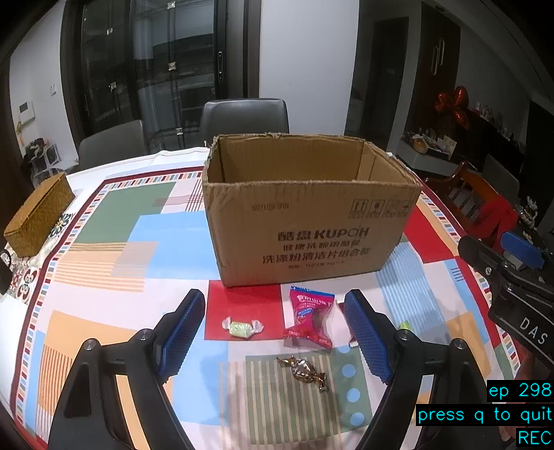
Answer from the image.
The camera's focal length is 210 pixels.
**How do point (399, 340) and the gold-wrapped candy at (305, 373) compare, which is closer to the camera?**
point (399, 340)

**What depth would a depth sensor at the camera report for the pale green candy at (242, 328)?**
223 mm

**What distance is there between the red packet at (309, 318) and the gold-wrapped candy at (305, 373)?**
59 mm

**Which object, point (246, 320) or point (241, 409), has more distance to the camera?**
point (246, 320)

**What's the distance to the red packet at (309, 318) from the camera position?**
210 mm

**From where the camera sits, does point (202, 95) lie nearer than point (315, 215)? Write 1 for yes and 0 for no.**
0

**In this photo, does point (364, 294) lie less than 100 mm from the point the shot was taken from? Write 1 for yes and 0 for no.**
0

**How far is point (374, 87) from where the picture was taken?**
2393 mm

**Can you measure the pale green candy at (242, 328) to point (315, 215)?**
146 mm

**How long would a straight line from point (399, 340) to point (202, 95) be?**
1554 mm

